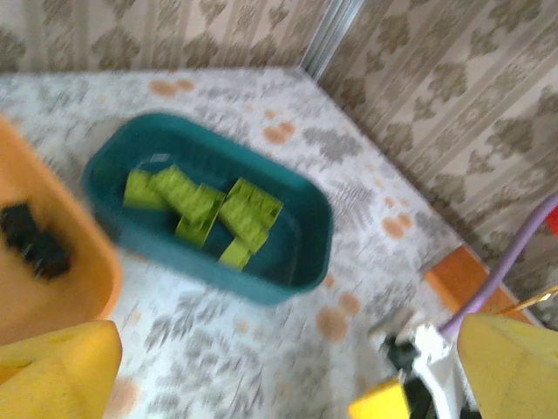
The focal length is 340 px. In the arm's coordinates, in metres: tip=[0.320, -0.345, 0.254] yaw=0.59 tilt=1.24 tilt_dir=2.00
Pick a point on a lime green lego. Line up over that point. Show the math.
Lime green lego: pixel (140, 195)
Spot straight below the gripper: below the picture
Offset right in the picture: about -0.072 m
Offset up in the picture: about 0.212 m
Picture right, in the arm's axes = (cos(yaw), sin(yaw)) = (cos(0.59), sin(0.59)) = (0.831, 0.556)
Picture up, in the arm's axes = (-sin(yaw), cos(yaw)) = (-0.556, 0.831)
Move = offset right * picture right + offset up * picture up = -0.072 * (0.831, 0.556) + 0.212 * (-0.556, 0.831) = (-0.178, 0.136) m
Target = tip + move = (0.320, -0.345) + (-0.178, 0.136) = (0.142, -0.209) m
Distance to move = sqrt((-0.178)^2 + 0.136^2) = 0.224 m
Already lined up (within 0.02 m)? 0.224 >= 0.02, so no
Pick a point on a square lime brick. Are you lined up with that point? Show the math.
Square lime brick: pixel (266, 205)
Spot straight below the gripper: below the picture
Offset right in the picture: about 0.066 m
Offset up in the picture: about 0.249 m
Picture right, in the arm's axes = (cos(yaw), sin(yaw)) = (cos(0.59), sin(0.59)) = (0.831, 0.556)
Picture up, in the arm's axes = (-sin(yaw), cos(yaw)) = (-0.556, 0.831)
Move = offset right * picture right + offset up * picture up = 0.066 * (0.831, 0.556) + 0.249 * (-0.556, 0.831) = (-0.084, 0.244) m
Target = tip + move = (0.320, -0.345) + (-0.084, 0.244) = (0.236, -0.101) m
Distance to move = sqrt((-0.084)^2 + 0.244^2) = 0.258 m
Lined up (within 0.02 m)? 0.258 >= 0.02, so no
